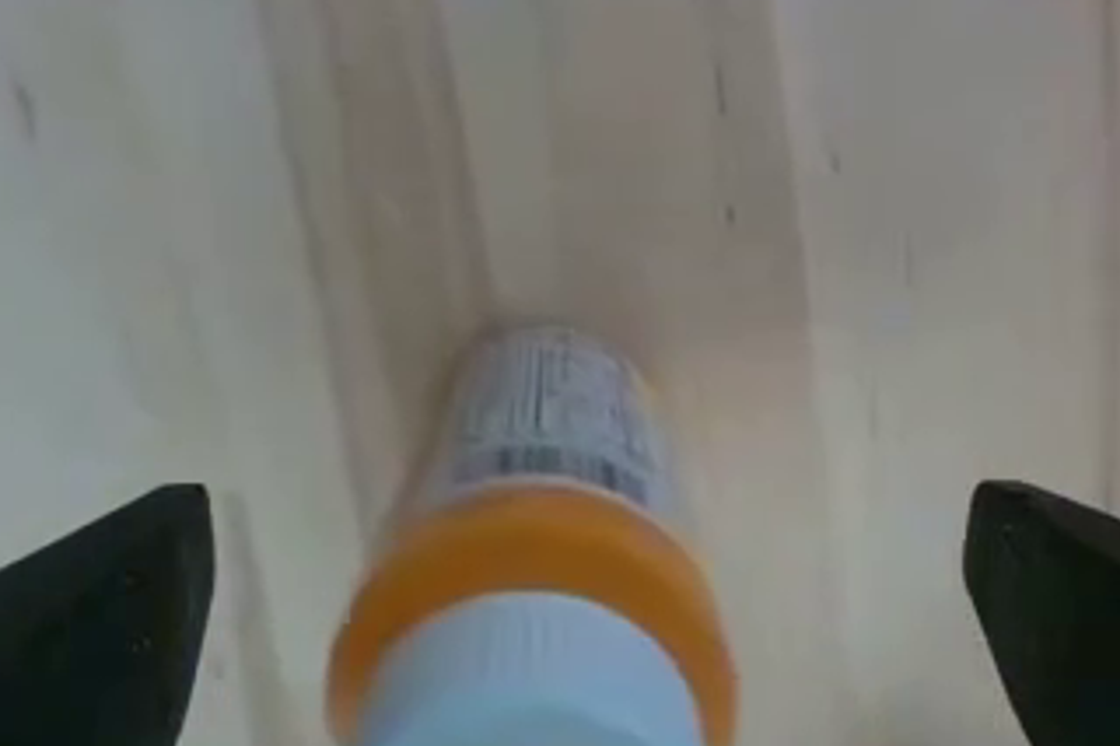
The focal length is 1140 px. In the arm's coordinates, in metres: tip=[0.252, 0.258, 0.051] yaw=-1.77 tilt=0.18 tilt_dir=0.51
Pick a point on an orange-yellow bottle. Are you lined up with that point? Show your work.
Orange-yellow bottle: at (526, 674)
Spot straight below the gripper: (624, 549)
Offset right in the picture ≈ -0.006 m
Offset up in the picture ≈ 0.004 m
Picture right, in the arm's axes = (cos(yaw), sin(yaw)) = (cos(-1.77), sin(-1.77)) = (-0.198, -0.980)
Picture up, in the arm's axes = (-sin(yaw), cos(yaw)) = (0.980, -0.198)
Move = offset right · picture right + offset up · picture up = -0.006 · (-0.198, -0.980) + 0.004 · (0.980, -0.198) = (0.005, 0.005) m
New position = tip + move = (0.252, 0.258) + (0.005, 0.005) = (0.257, 0.263) m
Distance to move = √(0.005² + 0.005²) = 0.007 m
Lined up (within 0.02 m)? 0.007 < 0.02, so yes
